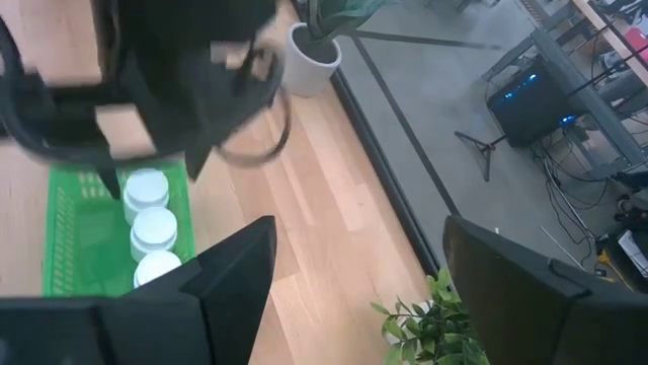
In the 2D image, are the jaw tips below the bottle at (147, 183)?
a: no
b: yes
b
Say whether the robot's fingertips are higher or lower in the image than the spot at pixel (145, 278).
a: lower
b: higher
b
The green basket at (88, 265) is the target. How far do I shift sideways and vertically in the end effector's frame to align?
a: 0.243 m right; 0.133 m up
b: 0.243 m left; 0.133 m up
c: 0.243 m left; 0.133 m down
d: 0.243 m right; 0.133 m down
c
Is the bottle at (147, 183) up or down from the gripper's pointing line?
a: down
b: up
a
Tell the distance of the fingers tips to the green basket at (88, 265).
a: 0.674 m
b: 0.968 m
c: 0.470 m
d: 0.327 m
d
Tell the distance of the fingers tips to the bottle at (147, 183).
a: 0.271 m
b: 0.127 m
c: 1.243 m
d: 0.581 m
a
